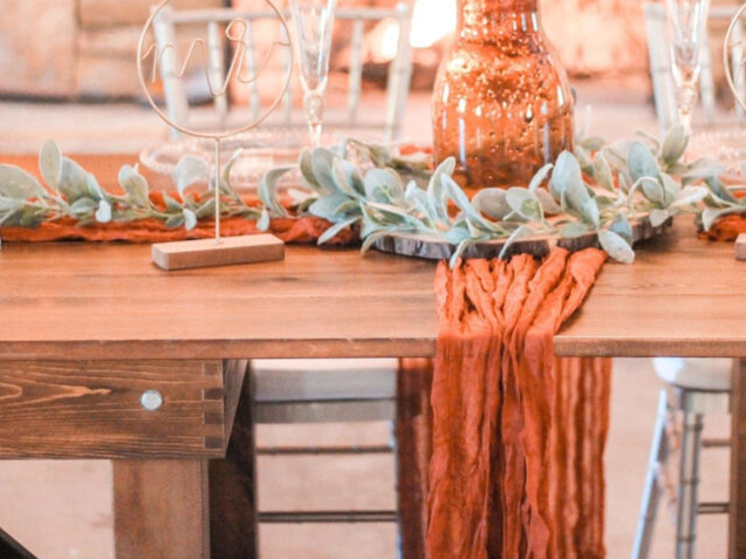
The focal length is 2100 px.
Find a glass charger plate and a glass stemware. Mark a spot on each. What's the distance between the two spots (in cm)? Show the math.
Glass charger plate: pixel (254, 150), depth ~ 299.0 cm
Glass stemware: pixel (314, 31), depth ~ 261.8 cm
Offset in the image plane ~ 18.4 cm
Depth offset = 299.0 - 261.8 = 37.2 cm
Total distance = sqrt(offset in the image plane**2 + depth offset**2) = sqrt(18.4**2 + 37.2**2) = 41.5 cm
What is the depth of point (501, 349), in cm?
210.4
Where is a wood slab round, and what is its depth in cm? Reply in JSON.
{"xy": [498, 246], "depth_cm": 233.9}
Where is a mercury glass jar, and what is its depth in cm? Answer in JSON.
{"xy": [500, 90], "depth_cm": 245.1}
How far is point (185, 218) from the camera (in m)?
2.469
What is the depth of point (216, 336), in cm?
208.7
